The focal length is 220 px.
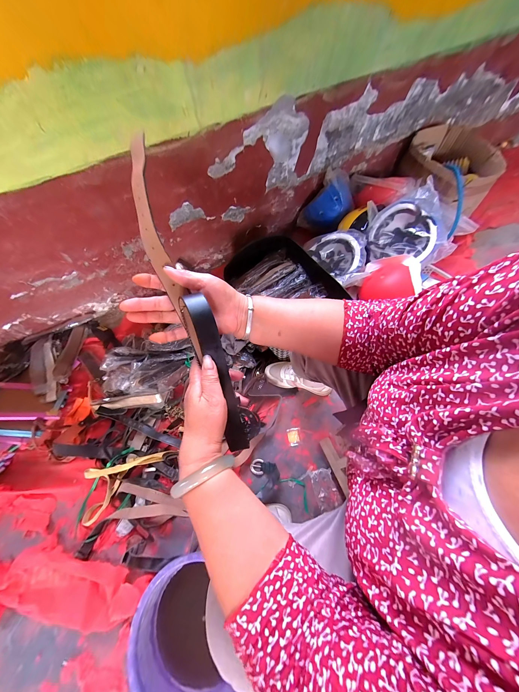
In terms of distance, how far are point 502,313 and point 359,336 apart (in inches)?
5.96

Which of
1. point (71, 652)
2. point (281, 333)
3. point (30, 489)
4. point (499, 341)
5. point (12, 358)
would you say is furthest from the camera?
point (12, 358)

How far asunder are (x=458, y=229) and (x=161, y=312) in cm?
116.4

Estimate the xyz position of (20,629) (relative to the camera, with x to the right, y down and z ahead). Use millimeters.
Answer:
(-647, 765, 608)

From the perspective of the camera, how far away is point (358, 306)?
32.8cm

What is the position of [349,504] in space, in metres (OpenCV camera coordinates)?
(0.111, 0.195, 0.278)

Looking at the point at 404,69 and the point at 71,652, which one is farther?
the point at 404,69

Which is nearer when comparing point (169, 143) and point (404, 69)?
point (169, 143)

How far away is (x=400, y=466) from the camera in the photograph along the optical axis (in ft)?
0.726

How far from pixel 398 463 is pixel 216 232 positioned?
3.240 ft

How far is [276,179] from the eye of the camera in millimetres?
894

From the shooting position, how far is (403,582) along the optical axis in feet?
0.591

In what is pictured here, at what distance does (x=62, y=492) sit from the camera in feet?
2.372

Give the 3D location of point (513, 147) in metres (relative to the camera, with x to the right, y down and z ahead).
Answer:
(1.593, -1.247, 1.411)

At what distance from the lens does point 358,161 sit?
3.302 feet

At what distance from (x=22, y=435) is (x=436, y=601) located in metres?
1.021

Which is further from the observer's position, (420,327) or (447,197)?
(447,197)

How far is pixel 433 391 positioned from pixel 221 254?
102.8 cm

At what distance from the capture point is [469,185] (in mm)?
881

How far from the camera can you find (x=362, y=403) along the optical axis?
42.3 cm

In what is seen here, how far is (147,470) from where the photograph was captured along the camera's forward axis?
71.6cm

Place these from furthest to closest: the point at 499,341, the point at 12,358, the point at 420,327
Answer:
the point at 12,358
the point at 420,327
the point at 499,341

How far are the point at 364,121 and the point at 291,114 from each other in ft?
1.194
